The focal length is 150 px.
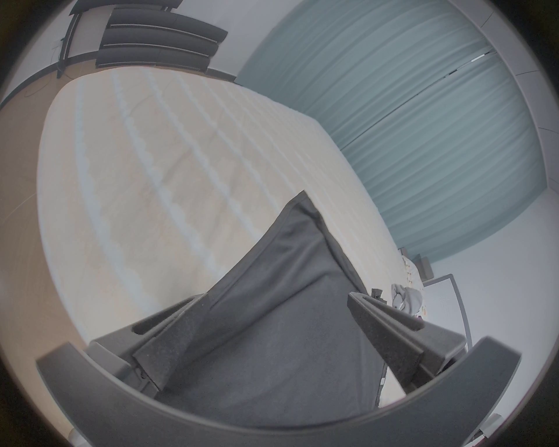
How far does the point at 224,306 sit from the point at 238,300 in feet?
0.06

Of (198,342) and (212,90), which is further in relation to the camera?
(212,90)

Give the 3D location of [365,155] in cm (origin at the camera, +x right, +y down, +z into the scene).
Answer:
(83.7, -65.3, 125.8)

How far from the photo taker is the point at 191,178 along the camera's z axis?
0.580 feet

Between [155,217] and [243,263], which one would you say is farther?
[243,263]

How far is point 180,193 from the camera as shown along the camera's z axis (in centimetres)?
16.0

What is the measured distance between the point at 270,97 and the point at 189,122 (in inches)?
69.62

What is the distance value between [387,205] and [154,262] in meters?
1.76

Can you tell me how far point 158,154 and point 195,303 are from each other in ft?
0.63

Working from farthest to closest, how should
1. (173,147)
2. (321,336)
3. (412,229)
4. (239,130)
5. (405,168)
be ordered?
(412,229)
(405,168)
(239,130)
(321,336)
(173,147)

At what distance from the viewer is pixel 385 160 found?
1.18 meters

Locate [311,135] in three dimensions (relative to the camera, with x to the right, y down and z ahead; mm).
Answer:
(168, -456, 702)

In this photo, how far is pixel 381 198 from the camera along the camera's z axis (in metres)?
1.35

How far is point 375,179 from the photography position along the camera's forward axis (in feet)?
4.30

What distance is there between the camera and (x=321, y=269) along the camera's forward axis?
266 millimetres

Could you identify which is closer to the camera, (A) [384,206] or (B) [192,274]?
(B) [192,274]

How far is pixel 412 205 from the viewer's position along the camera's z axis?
1.20 m

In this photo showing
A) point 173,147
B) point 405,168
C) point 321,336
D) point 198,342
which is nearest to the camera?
point 198,342

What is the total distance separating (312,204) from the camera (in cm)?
31.2

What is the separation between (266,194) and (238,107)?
11.27 inches

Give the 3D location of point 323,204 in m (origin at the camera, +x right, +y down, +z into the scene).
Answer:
(0.121, -0.052, 0.398)

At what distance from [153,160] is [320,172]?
47.4 centimetres

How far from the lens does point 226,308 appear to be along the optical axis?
13.8 cm
